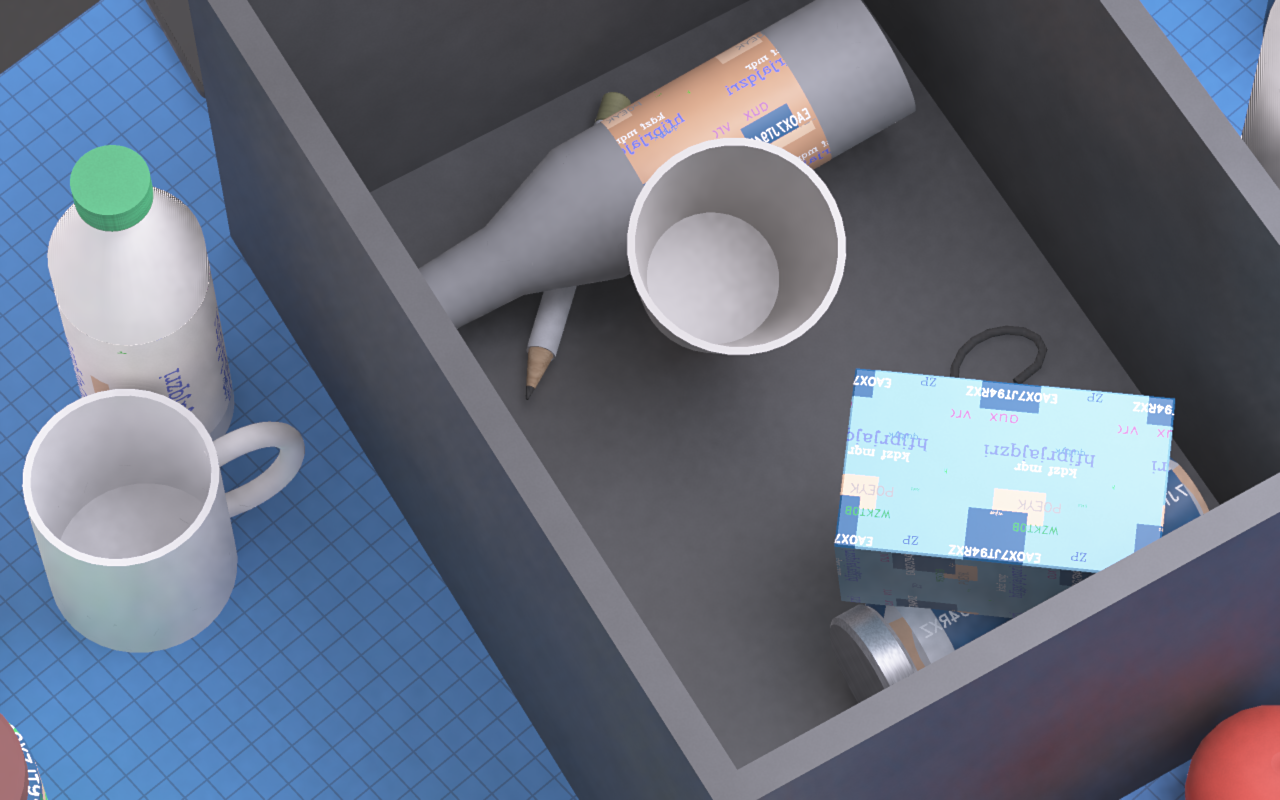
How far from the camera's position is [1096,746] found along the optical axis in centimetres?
172.9

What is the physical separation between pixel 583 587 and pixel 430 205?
13.97 inches

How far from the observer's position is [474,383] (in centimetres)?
164.1

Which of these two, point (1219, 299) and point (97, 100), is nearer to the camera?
point (1219, 299)

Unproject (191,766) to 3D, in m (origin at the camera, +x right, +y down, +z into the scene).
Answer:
(-0.177, 0.145, 1.812)

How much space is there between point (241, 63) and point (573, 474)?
9.86 inches

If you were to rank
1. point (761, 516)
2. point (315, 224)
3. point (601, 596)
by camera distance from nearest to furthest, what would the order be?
1. point (601, 596)
2. point (315, 224)
3. point (761, 516)

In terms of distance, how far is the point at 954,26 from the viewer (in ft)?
6.14

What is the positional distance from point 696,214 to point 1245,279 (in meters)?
0.25

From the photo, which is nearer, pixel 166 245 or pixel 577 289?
pixel 166 245

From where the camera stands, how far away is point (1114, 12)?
1.71 m

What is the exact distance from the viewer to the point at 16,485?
1867 millimetres

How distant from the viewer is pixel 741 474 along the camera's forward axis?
1864 mm

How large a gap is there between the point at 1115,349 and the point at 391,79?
0.32 meters

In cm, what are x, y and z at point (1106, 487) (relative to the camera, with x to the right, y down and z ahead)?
(17.4, 3.3, 170.7)

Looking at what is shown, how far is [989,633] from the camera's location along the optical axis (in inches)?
62.84

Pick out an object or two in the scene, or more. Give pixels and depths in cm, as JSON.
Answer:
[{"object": "mug", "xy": [139, 504], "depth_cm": 185.9}, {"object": "bottle", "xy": [602, 171], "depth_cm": 184.7}]

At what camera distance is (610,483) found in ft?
6.11
